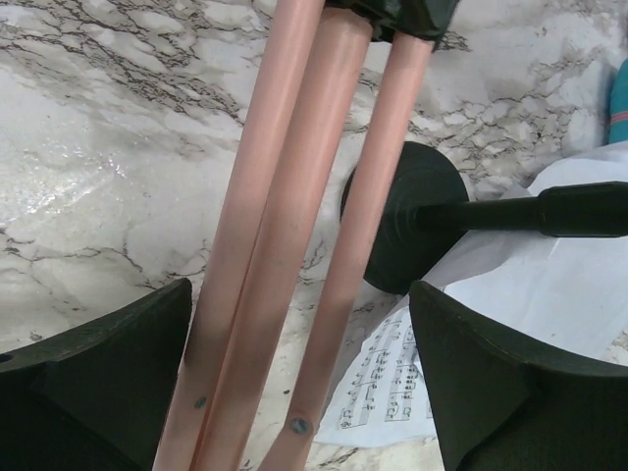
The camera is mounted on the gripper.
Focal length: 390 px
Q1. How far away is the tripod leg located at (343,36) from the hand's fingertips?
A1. 8.8 centimetres away.

